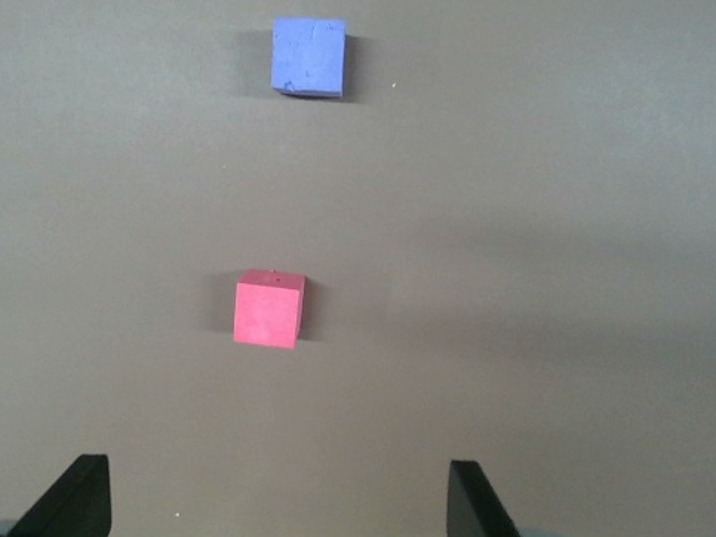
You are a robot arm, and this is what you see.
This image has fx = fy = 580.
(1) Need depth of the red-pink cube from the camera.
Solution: 54.3 centimetres
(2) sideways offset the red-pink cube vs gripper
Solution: 3.5 centimetres left
